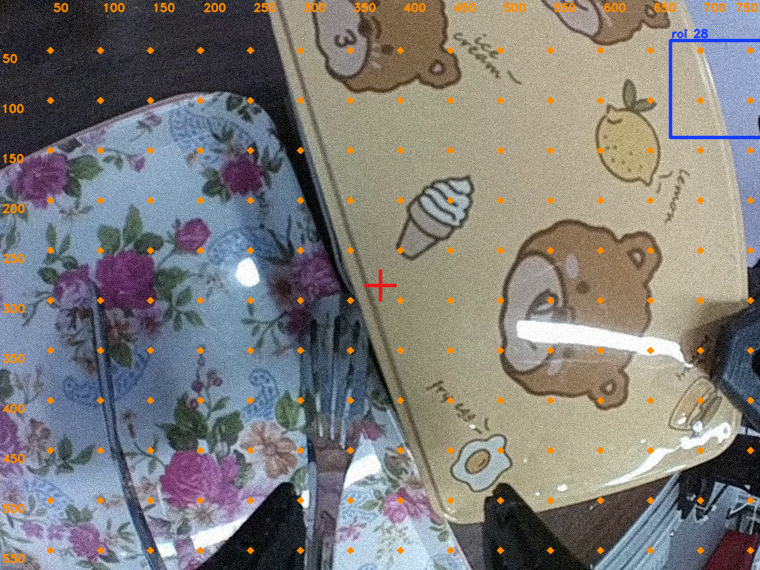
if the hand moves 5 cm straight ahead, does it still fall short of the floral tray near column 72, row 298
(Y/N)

N.

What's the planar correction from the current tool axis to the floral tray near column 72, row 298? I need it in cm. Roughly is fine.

left: 12; up: 4

